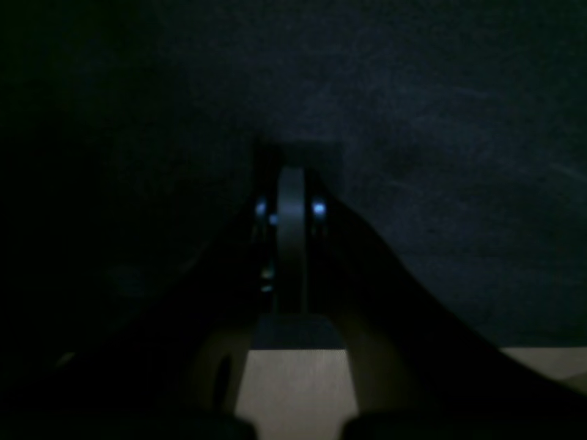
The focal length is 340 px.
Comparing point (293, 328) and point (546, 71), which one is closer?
point (546, 71)

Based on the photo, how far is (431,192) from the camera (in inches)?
5.19

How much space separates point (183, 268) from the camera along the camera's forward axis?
14.4 centimetres

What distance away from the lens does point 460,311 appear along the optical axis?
15.4 centimetres

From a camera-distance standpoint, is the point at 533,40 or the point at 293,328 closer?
the point at 533,40

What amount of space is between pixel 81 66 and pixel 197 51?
0.132ft

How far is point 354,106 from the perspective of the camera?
4.69 inches

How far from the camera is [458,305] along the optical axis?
0.153 meters

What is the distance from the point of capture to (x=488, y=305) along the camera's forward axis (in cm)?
15.3

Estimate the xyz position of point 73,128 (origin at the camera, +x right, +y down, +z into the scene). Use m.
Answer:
(-0.080, -0.033, 0.122)

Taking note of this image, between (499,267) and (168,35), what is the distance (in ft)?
0.521

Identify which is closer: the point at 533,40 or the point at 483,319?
the point at 533,40

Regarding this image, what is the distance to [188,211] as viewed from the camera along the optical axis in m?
0.134

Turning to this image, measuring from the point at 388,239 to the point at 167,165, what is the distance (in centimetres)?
9.3

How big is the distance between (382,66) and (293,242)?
0.071m

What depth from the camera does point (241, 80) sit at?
116 millimetres

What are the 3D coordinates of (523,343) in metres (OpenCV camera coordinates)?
(0.113, 0.061, 0.163)

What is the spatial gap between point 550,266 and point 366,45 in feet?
0.405

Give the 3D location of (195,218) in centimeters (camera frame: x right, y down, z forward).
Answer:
(-3.9, -0.1, 13.5)

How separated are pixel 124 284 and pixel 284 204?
9.8cm

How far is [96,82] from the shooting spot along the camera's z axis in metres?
0.116
